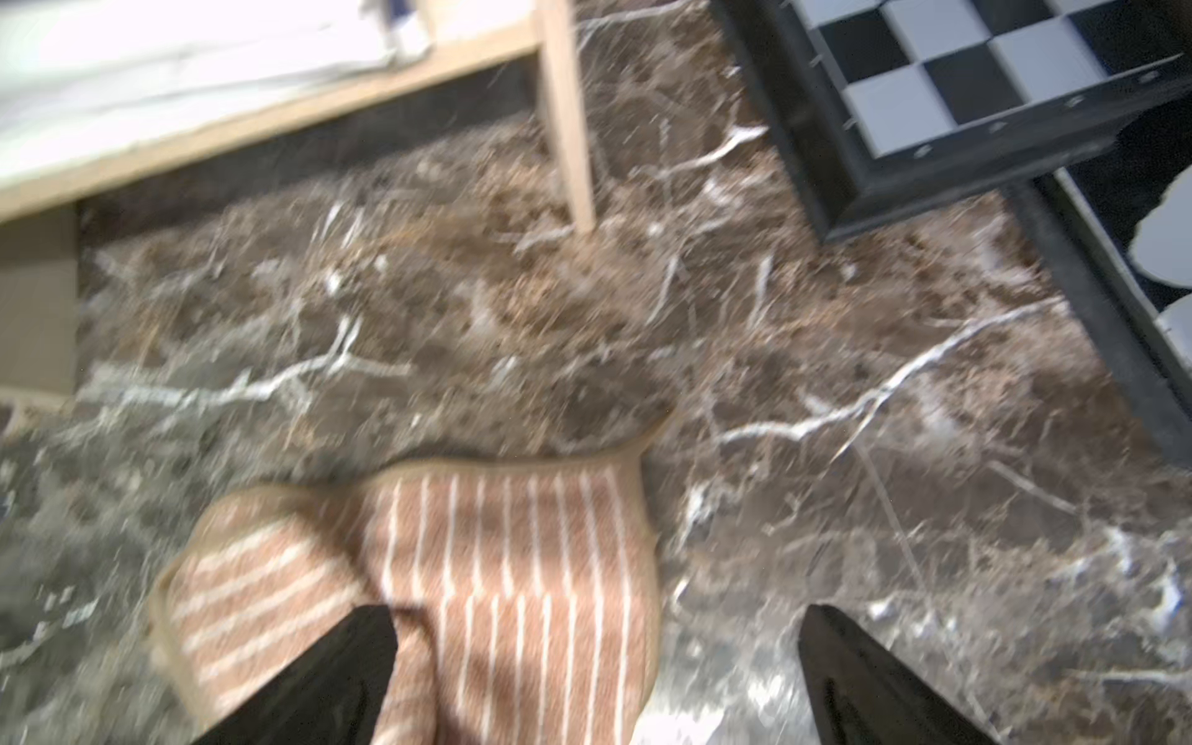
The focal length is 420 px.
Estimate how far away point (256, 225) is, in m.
0.263
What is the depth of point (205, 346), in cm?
24.6
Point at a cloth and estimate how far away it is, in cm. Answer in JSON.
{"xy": [504, 567], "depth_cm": 21.0}
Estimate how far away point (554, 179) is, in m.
0.259
